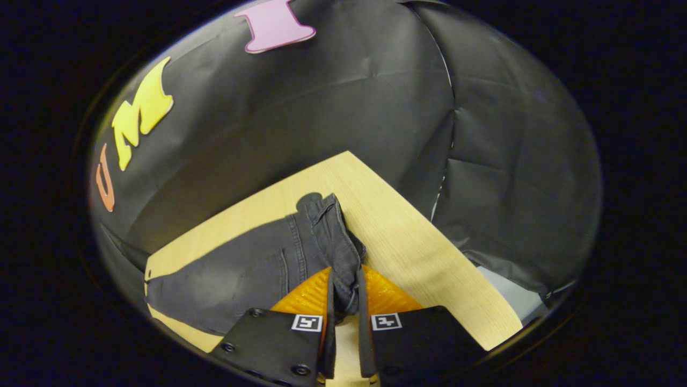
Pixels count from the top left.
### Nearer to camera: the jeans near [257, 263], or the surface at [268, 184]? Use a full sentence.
Of the jeans near [257, 263] and the surface at [268, 184], the lower depth value goes to the jeans near [257, 263].

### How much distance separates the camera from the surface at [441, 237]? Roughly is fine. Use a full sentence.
From the viewpoint of this photo, the surface at [441, 237] is 18 centimeters away.

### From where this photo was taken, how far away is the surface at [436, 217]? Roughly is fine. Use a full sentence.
Along the camera's viewing axis, the surface at [436, 217] is 76 centimeters out.

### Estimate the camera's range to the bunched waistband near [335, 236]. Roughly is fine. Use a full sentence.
The bunched waistband near [335, 236] has a depth from the camera of 19 centimeters.

